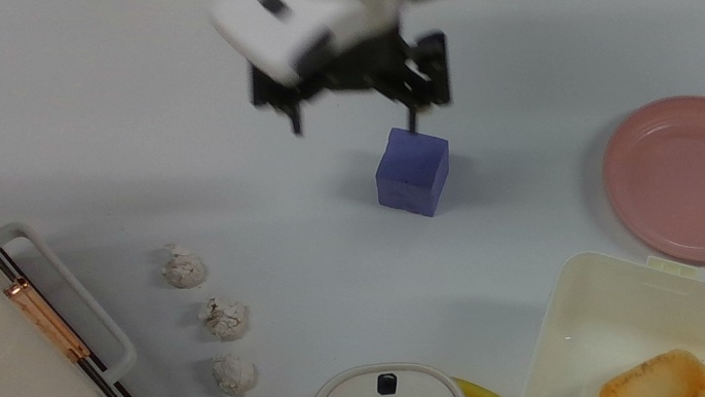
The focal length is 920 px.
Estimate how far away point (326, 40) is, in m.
0.568
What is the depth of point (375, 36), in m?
0.607
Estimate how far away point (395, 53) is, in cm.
64.7
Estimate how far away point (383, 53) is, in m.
0.631
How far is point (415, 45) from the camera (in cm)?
67.2
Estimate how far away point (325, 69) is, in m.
0.632
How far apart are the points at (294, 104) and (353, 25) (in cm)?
15.3
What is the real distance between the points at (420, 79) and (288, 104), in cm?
10.5
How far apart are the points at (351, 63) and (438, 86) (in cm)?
9.3
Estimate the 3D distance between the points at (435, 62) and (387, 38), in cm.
5.6
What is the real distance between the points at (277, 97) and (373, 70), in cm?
10.6
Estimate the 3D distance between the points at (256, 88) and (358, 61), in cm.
10.6
